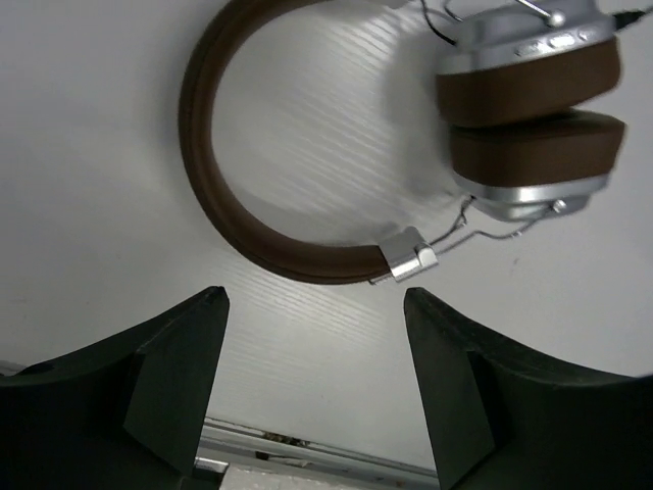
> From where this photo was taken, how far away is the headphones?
6.9 inches
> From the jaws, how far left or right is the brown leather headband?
Left by 0.5 inches
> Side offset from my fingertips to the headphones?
Right by 3.8 inches
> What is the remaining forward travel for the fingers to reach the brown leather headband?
1.9 inches
